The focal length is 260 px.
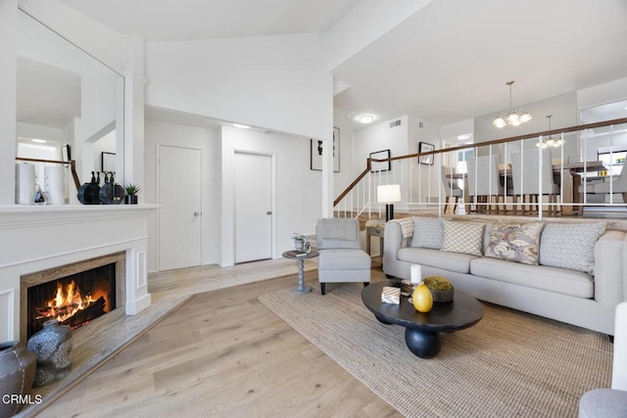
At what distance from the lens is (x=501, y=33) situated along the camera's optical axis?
325cm

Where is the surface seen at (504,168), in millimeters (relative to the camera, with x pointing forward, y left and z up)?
(4355, -3216, 678)

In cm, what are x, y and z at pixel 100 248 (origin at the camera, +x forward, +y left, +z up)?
(226, 186, -34)

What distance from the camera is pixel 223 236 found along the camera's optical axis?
445 centimetres

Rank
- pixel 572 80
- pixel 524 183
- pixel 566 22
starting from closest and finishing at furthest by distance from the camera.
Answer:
pixel 566 22
pixel 524 183
pixel 572 80

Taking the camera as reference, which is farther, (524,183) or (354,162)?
(354,162)

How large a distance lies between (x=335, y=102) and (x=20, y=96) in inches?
182

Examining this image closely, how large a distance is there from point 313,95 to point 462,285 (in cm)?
349

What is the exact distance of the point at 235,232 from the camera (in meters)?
4.65

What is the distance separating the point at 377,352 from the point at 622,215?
4.00 m

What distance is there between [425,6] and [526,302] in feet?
10.6

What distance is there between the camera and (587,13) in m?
2.92

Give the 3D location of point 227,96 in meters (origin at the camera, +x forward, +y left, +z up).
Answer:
(3.40, 1.13, 1.49)

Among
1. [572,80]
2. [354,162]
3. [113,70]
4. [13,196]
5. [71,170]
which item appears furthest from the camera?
[354,162]

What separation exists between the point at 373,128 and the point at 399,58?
2.82m

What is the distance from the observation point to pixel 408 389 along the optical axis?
5.12ft

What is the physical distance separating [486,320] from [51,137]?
12.9 ft

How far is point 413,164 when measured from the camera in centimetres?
609

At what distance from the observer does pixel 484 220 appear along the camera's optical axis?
141 inches

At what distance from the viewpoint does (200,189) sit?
178 inches

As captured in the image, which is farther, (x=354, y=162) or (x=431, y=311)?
(x=354, y=162)

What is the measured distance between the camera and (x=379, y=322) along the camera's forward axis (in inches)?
94.6
